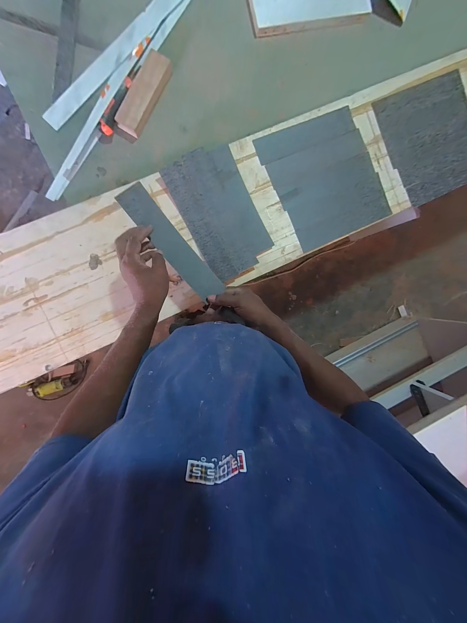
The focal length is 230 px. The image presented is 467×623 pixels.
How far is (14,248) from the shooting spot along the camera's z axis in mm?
503

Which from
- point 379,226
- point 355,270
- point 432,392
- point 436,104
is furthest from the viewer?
point 355,270

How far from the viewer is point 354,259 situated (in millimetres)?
1471

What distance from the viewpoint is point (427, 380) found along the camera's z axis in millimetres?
925

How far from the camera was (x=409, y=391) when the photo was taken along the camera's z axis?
937 mm

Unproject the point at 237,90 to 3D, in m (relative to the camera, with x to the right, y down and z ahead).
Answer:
(0.010, -0.538, 0.549)

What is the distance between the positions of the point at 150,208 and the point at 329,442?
0.457 metres

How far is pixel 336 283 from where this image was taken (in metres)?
1.491

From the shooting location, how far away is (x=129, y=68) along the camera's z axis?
20.18 inches

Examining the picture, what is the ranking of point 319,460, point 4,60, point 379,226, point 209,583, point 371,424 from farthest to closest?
1. point 379,226
2. point 4,60
3. point 371,424
4. point 319,460
5. point 209,583

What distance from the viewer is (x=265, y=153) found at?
548 mm

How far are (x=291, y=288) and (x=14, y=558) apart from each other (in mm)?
1465

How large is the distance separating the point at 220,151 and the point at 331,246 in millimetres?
1118

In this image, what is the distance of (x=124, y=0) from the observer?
0.515 metres

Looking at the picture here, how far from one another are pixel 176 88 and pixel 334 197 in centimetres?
45.3

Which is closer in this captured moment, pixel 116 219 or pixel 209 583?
pixel 209 583

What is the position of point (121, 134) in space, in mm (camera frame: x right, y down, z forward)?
(-255, -404, 516)

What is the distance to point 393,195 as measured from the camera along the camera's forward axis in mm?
590

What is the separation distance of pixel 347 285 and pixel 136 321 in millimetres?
1470

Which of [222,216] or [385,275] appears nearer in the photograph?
[222,216]

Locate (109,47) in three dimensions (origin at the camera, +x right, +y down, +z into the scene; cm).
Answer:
(-28.0, -59.5, 50.8)

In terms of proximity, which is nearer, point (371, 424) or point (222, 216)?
point (371, 424)

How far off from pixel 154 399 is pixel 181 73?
708 mm
